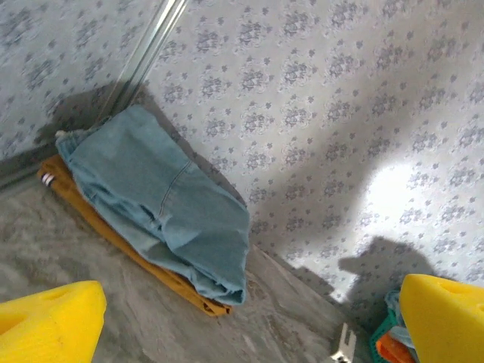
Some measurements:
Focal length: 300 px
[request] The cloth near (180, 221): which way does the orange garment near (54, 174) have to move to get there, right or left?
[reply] right
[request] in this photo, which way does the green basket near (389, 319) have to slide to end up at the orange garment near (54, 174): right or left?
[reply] left
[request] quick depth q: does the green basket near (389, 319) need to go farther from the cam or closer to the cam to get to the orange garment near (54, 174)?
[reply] closer
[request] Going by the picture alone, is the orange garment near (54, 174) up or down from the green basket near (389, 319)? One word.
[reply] up
